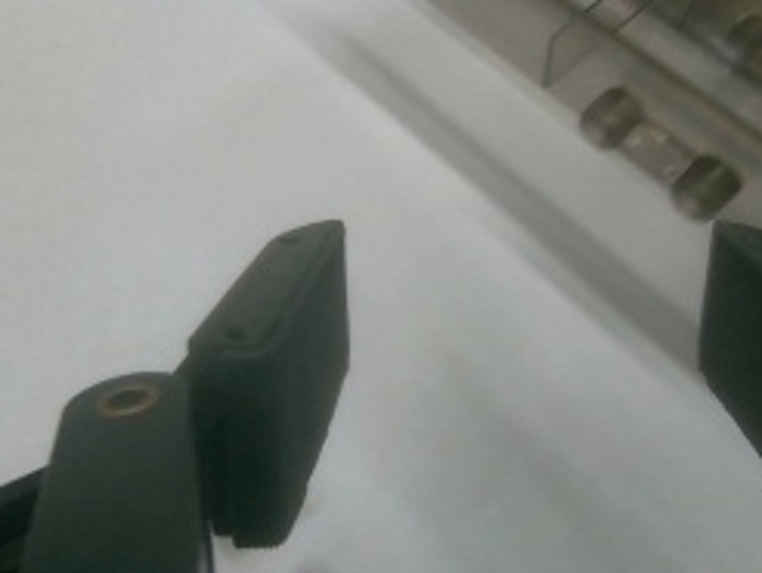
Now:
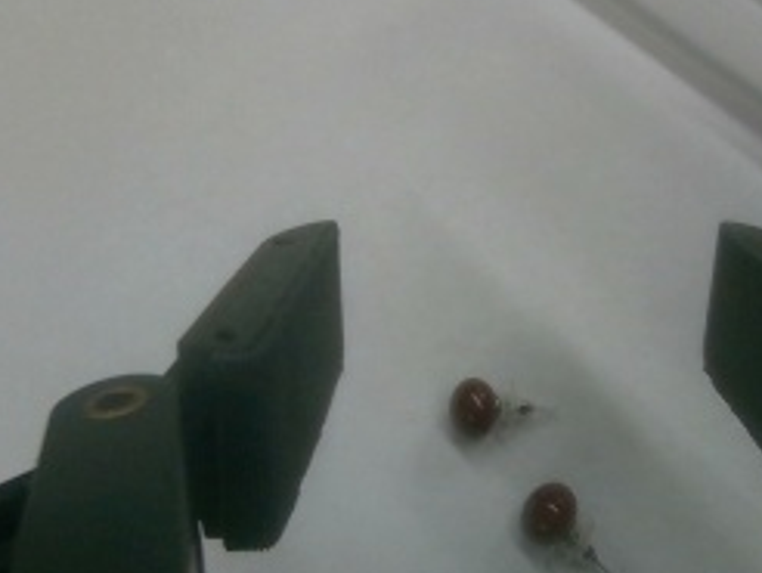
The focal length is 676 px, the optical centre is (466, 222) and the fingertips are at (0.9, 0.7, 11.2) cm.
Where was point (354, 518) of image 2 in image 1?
out of view
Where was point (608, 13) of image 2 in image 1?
[411, 119]
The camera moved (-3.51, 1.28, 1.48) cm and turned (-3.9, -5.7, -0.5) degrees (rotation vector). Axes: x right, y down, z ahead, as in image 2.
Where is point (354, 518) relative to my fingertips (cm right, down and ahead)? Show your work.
Same point in image 1: out of view, so can't triangulate
Depth: about 12.6 cm
Right of the camera = (x - centre x) * depth / focal length = (354 - 466) * 12.6 / 676 = -2.1 cm
Down from the camera = (y - centre y) * depth / focal length = (518 - 222) * 12.6 / 676 = 5.5 cm
From the fingertips = (right, down, depth) - fingertips = (-2.1, 5.5, 12.6) - (0.9, 0.7, 11.2) = (-3.0, 4.8, 1.4) cm
Between the fingers? no
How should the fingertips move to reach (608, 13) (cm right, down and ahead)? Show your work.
Same point in image 1: (411, 119)
Lens distortion: small
With the camera's turn undone = (411, 119) rotated by (3.9, 5.7, 0.5) degrees = (479, 72)
Shift in x = 479 - 608 = -129 px
Pixels from centre = 479 - 466 = 13 px
Depth = (focal length * move right - pixels from centre * move ahead) / shift = (676 * (-3.51) - 13 * 1.48) / (-129) = (-2372.76 - 19.24) / (-129) = -2392 / (-129) = 18.5 cm
Right of the camera = (x - centre x) * depth / focal length = (608 - 466) * 18.5 / 676 = 3.9 cm
Down from the camera = (y - centre y) * depth / focal length = (13 - 222) * 18.5 / 676 = -5.7 cm
From the fingertips = (right, down, depth) - fingertips = (3.9, -5.7, 18.5) - (0.9, 0.7, 11.2) = (3.0, -6.4, 7.3) cm
Between the fingers? no
